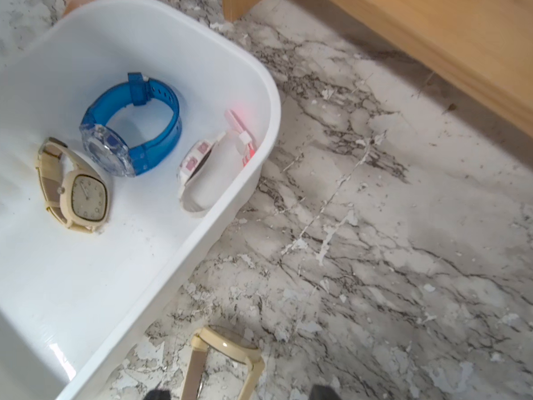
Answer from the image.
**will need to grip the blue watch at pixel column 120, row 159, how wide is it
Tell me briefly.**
7.6cm wide.

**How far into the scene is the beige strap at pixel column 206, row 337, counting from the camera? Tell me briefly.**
Close to 16.6cm.

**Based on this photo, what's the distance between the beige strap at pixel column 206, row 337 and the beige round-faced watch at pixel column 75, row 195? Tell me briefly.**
About 12.0cm.

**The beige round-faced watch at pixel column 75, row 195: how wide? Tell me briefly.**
Close to 4.1cm.

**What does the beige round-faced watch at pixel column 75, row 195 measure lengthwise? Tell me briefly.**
It's 6.6cm long.

